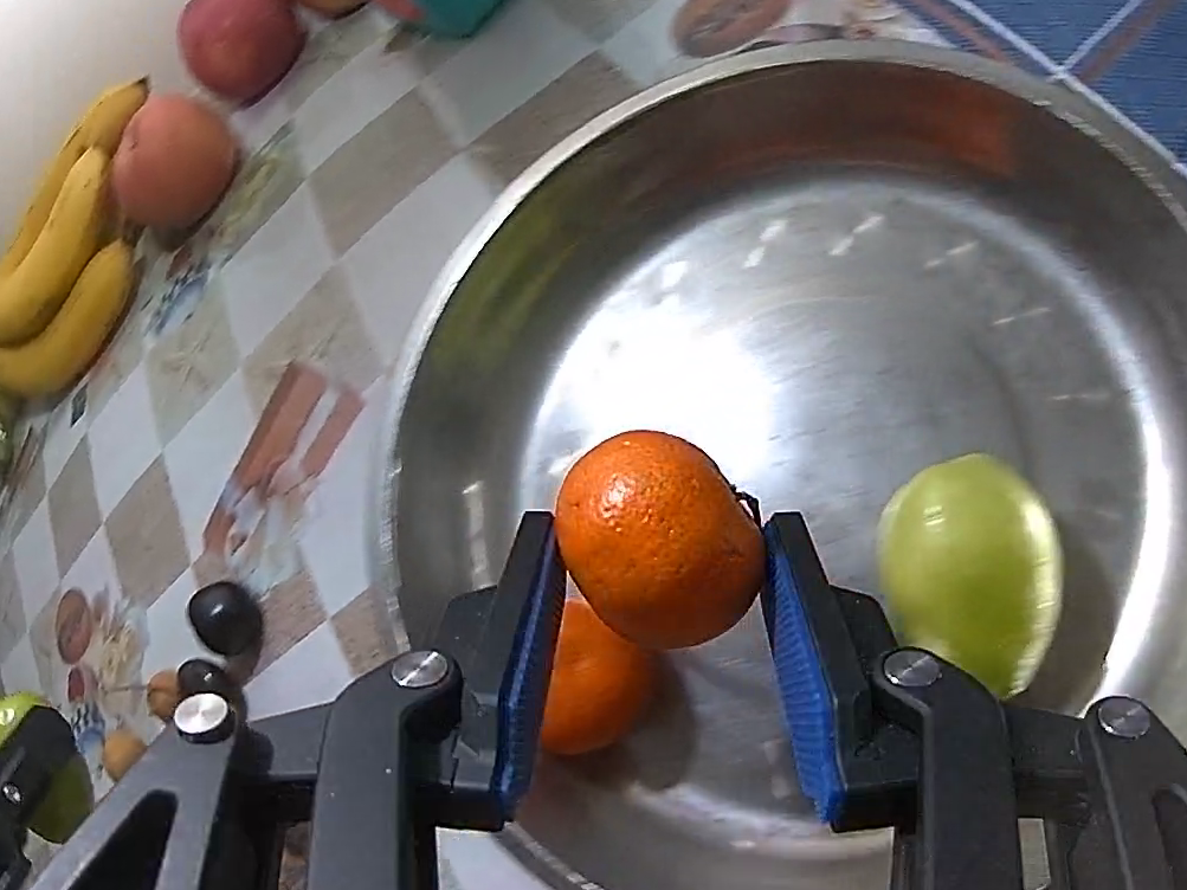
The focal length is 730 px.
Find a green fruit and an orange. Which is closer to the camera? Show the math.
Green fruit: pixel (969, 540), depth ≈ 13.0 cm
Orange: pixel (660, 546), depth ≈ 10.1 cm
Comparison: 10.1 < 13.0
Closer: orange
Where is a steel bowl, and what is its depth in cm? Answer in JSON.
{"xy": [845, 268], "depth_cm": 19.8}
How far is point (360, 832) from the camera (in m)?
0.05
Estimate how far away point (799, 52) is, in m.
0.19
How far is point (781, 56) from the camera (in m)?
0.19
